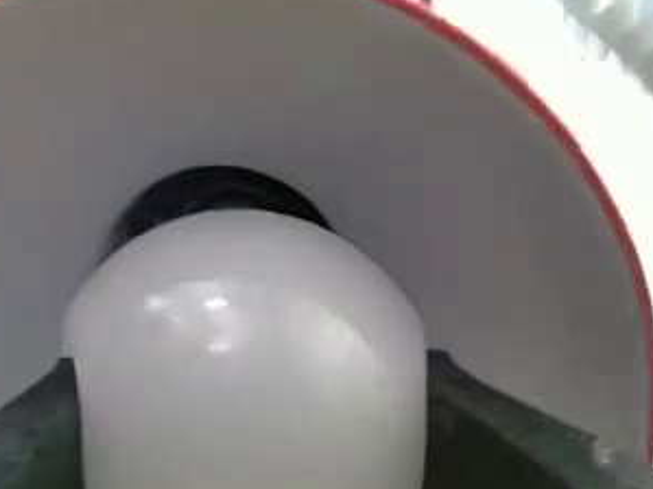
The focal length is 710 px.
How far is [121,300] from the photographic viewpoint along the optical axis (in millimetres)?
92

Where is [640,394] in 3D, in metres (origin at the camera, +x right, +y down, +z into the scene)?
(0.043, 0.021, 0.108)

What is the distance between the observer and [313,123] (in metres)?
0.110

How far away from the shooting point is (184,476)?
0.282 feet

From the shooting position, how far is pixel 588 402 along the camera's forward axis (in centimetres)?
11.3

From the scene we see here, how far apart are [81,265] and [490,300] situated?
0.233 feet

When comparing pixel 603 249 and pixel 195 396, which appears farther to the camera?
pixel 603 249

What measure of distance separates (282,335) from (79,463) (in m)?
0.032

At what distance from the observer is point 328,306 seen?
0.305 ft

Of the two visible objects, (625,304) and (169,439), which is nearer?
(169,439)

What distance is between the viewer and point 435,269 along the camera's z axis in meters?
0.122

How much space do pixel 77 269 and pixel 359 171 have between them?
5.4 centimetres

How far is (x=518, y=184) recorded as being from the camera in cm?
10.6

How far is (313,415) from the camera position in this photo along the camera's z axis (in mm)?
89

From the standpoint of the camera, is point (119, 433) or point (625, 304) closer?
point (119, 433)

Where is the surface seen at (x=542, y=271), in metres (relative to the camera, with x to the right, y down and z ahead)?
(0.031, 0.004, 0.113)

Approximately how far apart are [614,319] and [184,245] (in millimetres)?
61

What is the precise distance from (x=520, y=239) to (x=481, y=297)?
0.50 inches

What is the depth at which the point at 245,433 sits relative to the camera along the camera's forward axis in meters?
0.086

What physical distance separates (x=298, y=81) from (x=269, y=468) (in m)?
0.053

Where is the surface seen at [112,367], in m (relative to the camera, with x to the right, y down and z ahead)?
(-0.028, 0.016, 0.089)
